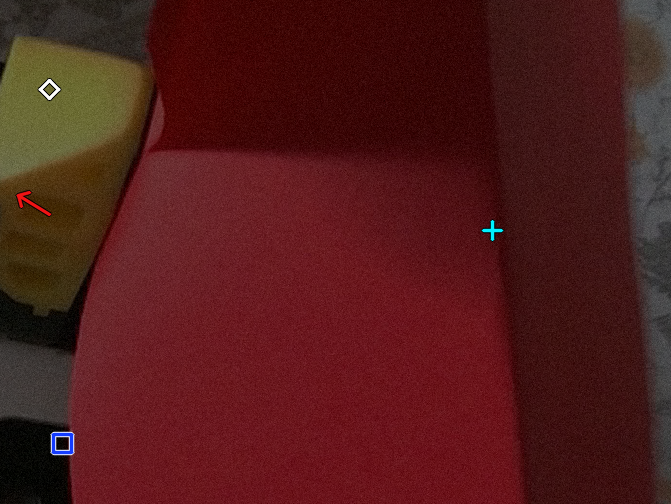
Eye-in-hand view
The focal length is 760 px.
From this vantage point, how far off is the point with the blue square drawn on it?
180 mm
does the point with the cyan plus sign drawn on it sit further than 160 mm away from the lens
no
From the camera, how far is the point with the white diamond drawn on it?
133 mm
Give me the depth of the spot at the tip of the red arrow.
135 mm
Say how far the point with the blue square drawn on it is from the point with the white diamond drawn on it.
89 mm
